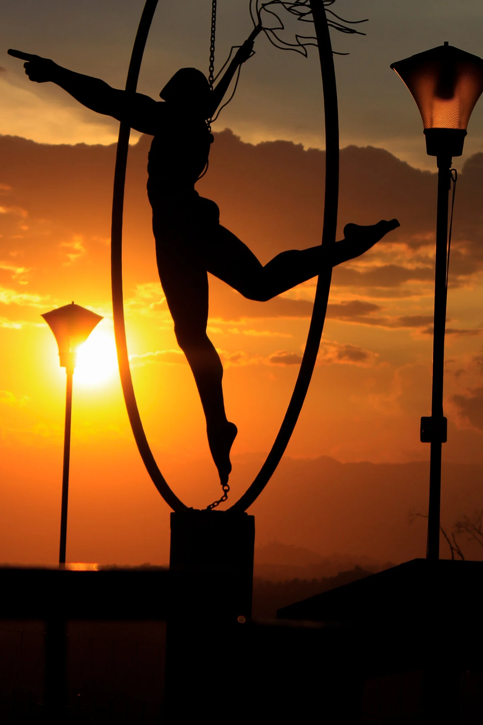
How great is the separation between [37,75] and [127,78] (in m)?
0.82

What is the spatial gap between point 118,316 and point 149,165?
1.23 m

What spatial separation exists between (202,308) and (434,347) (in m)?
2.12

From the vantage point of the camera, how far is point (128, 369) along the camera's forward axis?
955cm

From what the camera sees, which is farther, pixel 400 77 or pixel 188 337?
pixel 400 77

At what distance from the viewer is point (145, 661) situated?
932 cm

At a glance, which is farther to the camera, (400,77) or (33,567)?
(400,77)

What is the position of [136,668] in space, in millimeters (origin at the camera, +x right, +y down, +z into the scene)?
(-819, 2391, 9889)

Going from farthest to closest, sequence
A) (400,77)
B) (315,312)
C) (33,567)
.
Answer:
(400,77)
(315,312)
(33,567)

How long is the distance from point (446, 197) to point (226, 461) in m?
3.15

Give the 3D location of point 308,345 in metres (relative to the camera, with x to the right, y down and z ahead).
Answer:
(0.50, -0.13, 9.13)

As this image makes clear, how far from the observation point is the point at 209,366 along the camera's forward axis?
9.05 metres

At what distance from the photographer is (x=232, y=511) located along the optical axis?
8.69 m

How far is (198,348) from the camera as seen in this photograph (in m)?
9.04

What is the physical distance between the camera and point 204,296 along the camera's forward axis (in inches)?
356

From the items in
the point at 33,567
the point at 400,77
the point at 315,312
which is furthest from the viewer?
the point at 400,77

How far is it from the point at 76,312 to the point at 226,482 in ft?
40.0

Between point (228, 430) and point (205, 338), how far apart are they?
694 mm

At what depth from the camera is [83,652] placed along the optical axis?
621 inches

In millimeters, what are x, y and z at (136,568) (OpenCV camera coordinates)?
(-236, 462, 2831)

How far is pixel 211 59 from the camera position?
9.04 m

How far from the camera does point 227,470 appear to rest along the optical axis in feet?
29.7
